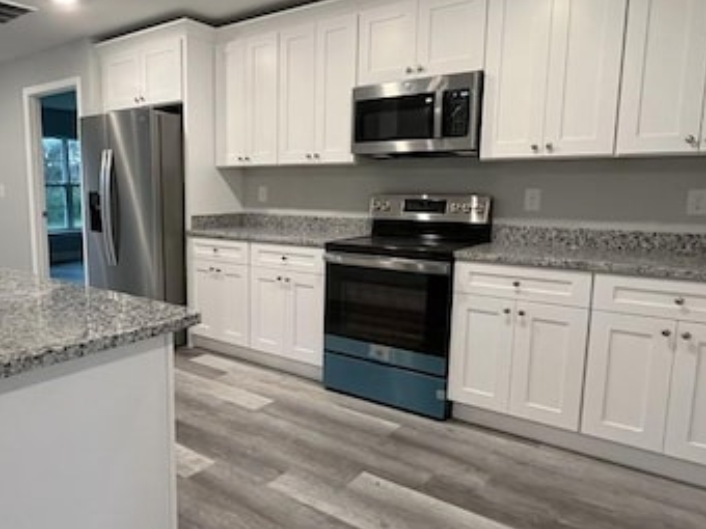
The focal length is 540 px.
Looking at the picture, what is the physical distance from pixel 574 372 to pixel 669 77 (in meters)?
1.33

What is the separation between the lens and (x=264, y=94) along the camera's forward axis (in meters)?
3.66

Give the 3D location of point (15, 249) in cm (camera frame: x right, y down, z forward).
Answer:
(-349, -15, 508)

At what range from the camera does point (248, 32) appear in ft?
12.1

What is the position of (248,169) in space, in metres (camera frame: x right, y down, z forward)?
(-0.86, -0.76, 4.23)

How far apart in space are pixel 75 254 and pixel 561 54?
8.02m

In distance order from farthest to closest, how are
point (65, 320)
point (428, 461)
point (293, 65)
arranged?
point (293, 65), point (428, 461), point (65, 320)

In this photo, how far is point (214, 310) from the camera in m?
3.79

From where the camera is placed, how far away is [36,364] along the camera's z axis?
0.95m

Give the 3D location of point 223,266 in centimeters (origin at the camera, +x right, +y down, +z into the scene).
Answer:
(-94, 1, 371)

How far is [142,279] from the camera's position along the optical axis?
12.3 feet

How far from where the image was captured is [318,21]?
11.1 ft

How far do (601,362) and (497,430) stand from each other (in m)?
0.62

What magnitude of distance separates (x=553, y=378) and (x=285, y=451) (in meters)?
1.28

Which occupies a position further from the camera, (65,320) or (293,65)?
(293,65)

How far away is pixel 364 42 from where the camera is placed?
3.26m

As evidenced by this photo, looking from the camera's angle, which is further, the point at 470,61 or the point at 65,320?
the point at 470,61

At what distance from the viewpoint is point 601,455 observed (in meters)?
2.67

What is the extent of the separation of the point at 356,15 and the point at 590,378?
7.65 ft

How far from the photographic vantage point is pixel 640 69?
103 inches

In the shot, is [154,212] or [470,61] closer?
[470,61]

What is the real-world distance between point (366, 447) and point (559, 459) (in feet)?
2.82

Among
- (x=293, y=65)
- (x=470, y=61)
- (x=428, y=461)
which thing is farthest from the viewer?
(x=293, y=65)
